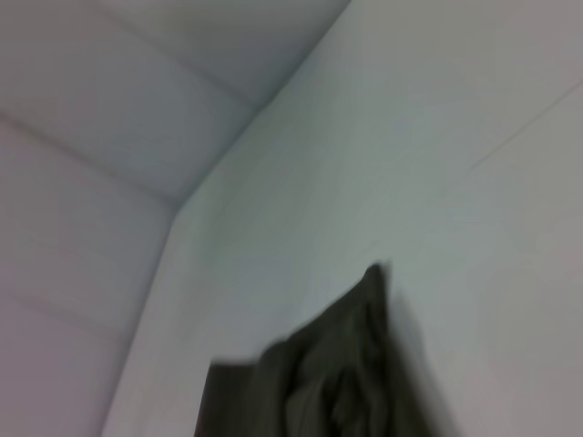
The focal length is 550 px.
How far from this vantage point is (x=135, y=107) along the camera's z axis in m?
1.117

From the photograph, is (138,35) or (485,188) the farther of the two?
(138,35)

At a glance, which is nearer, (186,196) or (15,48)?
(15,48)

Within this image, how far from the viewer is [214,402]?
0.541m

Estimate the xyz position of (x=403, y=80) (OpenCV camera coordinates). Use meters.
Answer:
(0.116, -0.154, 0.607)

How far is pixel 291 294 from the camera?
581 mm

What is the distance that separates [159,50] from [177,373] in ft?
1.932

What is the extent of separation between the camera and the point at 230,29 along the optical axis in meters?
0.981

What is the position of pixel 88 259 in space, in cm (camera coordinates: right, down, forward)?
(-42.2, 7.8, 112.6)

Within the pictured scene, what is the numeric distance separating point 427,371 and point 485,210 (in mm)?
119

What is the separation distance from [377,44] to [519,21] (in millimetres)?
281

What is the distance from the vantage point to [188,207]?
125.6 centimetres

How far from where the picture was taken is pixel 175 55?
1025 mm

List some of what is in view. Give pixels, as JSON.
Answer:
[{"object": "shirt", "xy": [319, 383]}]

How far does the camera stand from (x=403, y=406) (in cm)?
35.0

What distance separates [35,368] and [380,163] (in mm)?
736

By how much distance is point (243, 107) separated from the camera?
3.600ft

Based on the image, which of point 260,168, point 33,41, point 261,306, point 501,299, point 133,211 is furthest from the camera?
point 133,211
